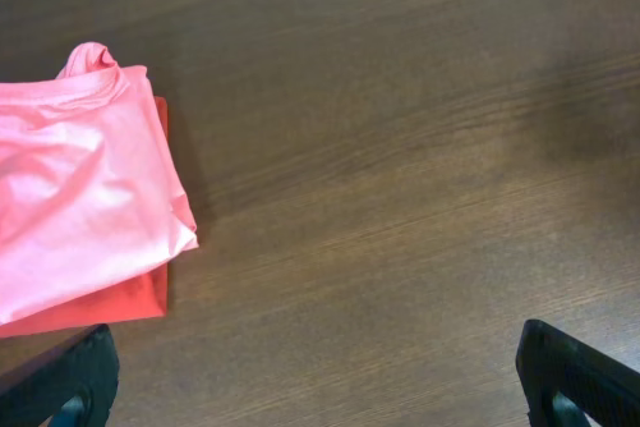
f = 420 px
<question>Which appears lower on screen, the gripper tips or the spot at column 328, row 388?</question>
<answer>The spot at column 328, row 388 is lower in the photo.</answer>
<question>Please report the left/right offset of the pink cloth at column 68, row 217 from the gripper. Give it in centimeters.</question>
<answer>Around 19.4 cm left.</answer>
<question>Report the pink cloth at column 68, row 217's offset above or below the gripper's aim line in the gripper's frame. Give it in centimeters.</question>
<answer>Go 8.1 cm down.</answer>
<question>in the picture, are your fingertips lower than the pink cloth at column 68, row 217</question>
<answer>Yes.</answer>
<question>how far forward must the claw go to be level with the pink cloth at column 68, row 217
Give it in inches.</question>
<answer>About 8.1 in, forward only.</answer>
